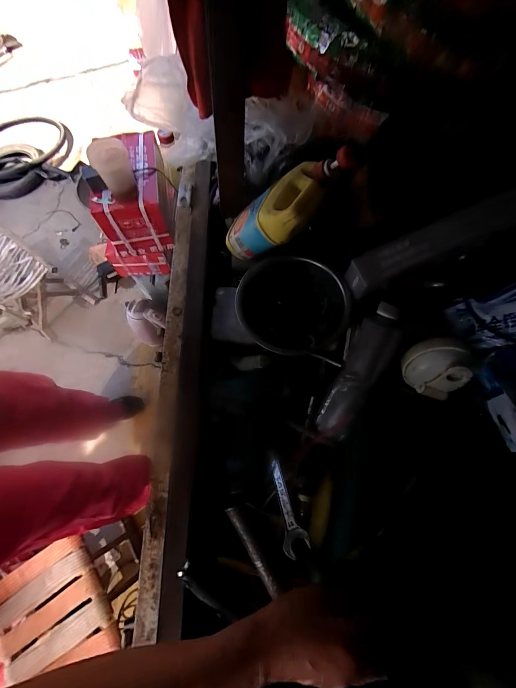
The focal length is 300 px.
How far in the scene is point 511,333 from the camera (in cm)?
41.5

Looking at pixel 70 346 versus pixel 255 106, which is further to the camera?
pixel 70 346

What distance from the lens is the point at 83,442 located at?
1.065m

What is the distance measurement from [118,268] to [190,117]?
667mm

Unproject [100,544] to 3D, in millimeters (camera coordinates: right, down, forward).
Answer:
(-524, 665, 1002)

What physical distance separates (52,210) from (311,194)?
1.661 meters

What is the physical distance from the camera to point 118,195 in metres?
0.819

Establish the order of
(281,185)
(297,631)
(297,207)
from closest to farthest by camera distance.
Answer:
(297,631) < (297,207) < (281,185)

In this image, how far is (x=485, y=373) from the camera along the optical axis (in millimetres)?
440

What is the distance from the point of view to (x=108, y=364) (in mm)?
1247

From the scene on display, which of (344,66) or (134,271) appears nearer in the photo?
(344,66)

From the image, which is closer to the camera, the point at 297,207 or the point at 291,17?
the point at 297,207

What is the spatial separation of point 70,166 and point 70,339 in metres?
1.030

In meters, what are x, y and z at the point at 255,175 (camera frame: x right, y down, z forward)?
(-0.005, -0.339, 0.608)

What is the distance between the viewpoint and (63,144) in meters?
1.638

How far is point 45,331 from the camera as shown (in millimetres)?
1305

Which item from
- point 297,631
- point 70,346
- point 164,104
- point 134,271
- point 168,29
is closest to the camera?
point 297,631

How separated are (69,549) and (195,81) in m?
1.058

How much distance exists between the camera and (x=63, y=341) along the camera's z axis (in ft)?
4.247

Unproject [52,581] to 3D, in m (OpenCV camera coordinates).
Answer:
(-0.523, 0.606, 0.769)

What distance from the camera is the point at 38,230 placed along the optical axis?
1.486 metres

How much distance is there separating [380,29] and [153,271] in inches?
34.69

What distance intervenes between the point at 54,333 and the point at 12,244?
0.375 m
